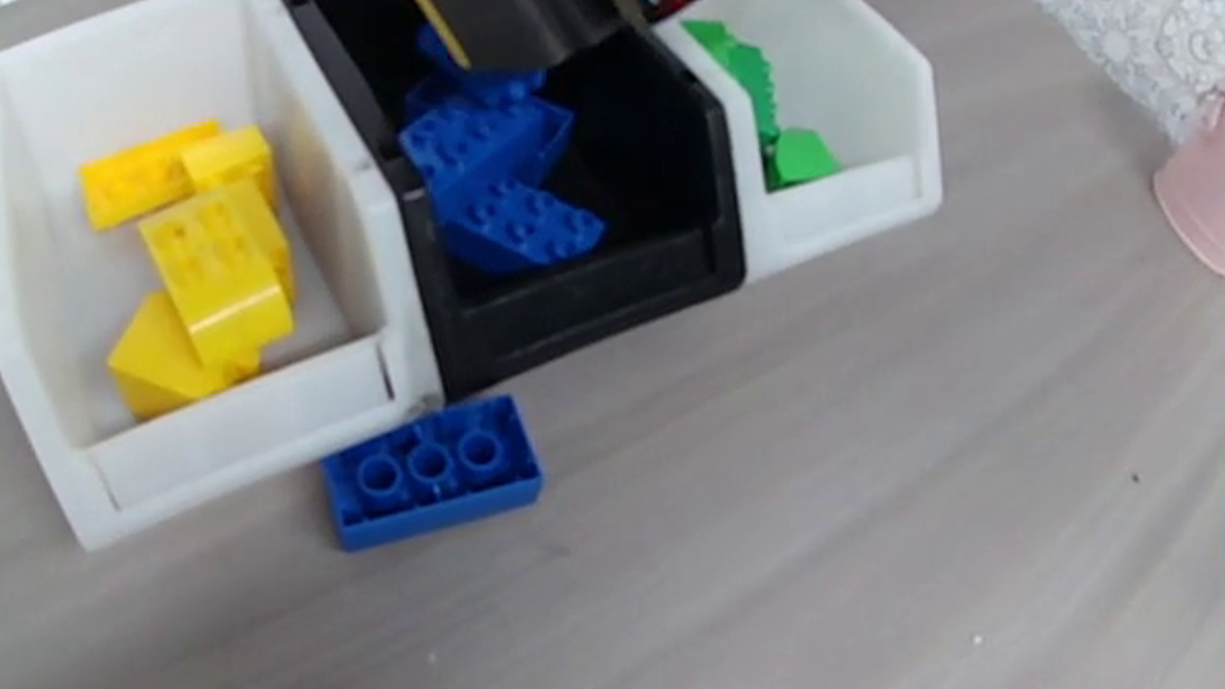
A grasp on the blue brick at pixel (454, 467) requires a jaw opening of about 4 cm.
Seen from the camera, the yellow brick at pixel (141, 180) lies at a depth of 32 cm.
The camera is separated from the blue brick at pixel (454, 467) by 27 cm.
